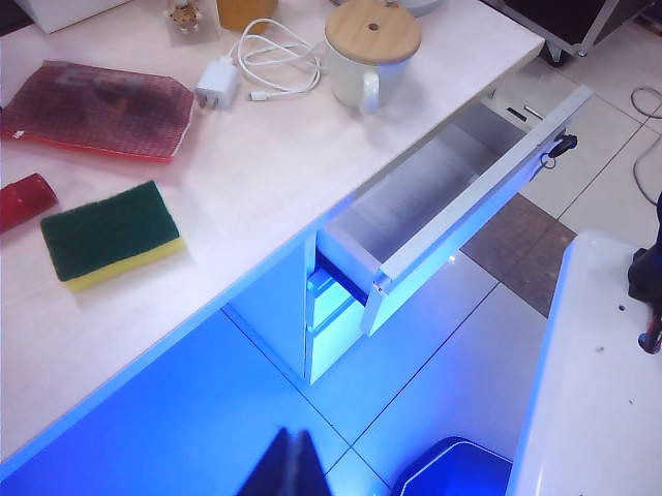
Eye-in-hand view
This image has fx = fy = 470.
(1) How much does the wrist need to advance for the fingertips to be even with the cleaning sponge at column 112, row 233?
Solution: 30.1 centimetres
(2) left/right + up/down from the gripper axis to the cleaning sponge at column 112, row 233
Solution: 19.3 centimetres to the left / 10.8 centimetres down
